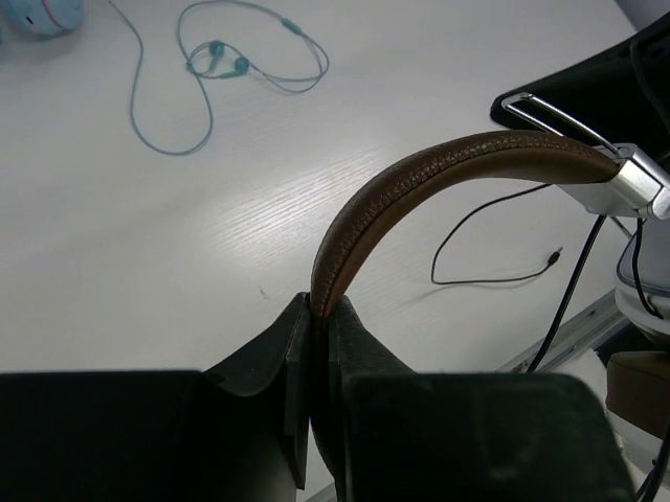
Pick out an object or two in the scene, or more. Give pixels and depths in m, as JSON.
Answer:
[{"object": "brown headband", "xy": [419, 178], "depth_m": 0.119}]

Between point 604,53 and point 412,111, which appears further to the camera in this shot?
point 412,111

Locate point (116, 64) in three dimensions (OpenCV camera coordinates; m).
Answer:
(-0.237, -0.206, 0.434)

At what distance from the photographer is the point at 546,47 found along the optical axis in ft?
1.853

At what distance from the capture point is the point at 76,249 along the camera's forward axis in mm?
383

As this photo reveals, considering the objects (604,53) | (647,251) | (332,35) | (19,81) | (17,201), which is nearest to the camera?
(647,251)

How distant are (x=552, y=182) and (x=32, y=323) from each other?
0.419 m

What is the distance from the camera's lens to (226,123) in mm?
443

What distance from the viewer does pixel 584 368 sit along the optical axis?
453mm

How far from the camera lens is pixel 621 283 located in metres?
0.170

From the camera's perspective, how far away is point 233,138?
1.447 ft

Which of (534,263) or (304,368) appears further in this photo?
(534,263)

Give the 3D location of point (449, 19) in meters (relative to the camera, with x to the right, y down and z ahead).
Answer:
(0.149, -0.317, 0.542)

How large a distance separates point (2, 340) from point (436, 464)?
0.445 m

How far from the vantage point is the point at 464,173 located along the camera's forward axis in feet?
0.397

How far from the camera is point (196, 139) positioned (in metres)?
0.432

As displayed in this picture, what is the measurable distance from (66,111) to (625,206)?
481mm

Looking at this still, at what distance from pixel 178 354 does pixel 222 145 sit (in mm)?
218
